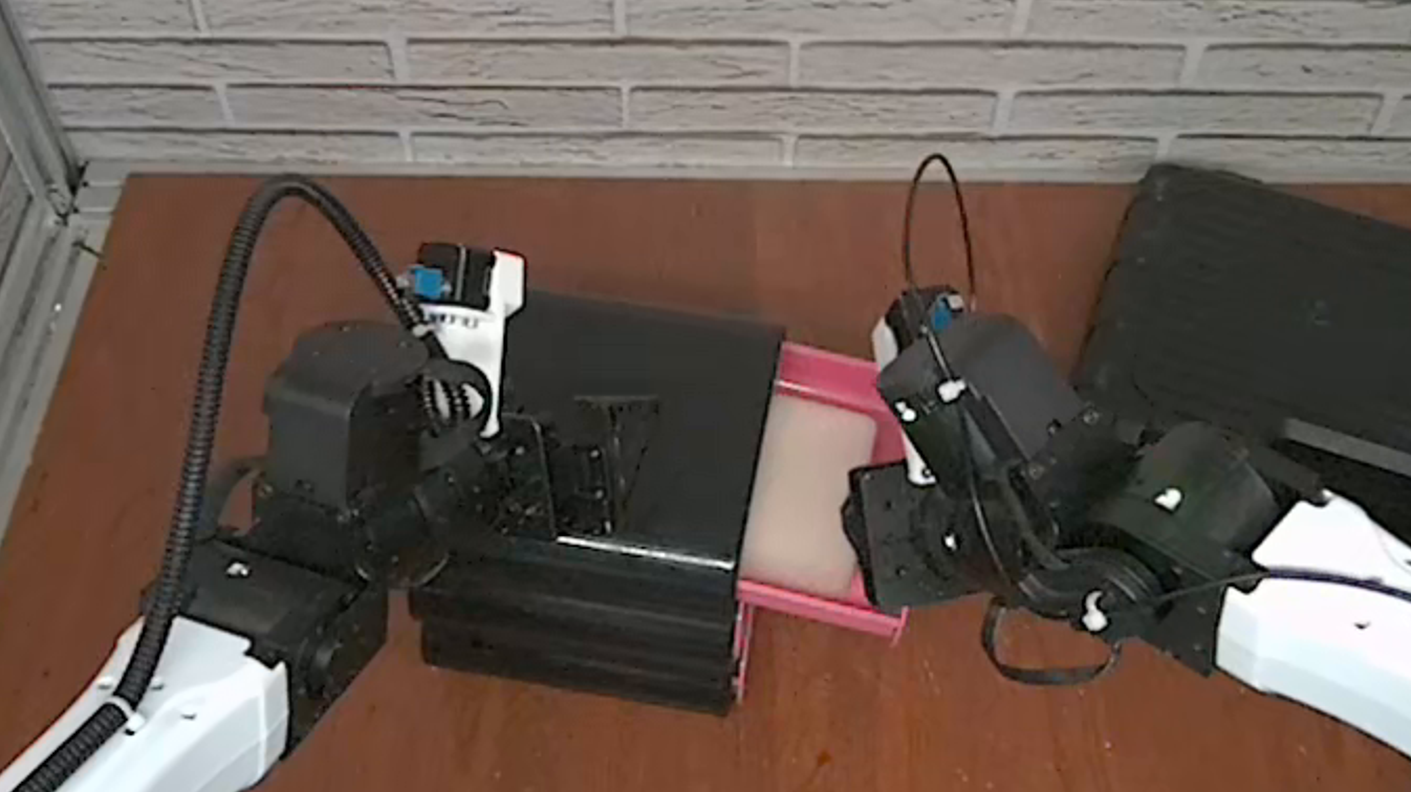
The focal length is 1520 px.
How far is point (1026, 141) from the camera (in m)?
1.25
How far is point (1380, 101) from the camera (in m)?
1.23
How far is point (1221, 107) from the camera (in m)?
1.22
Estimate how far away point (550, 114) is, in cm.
123.0
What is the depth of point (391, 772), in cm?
91.7
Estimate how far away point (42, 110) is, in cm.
120.0
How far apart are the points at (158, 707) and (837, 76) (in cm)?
80.9
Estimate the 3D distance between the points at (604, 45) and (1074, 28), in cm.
36.2
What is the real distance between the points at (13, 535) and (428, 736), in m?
0.33
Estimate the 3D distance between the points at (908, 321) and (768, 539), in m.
0.18
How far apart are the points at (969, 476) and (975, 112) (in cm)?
67.7
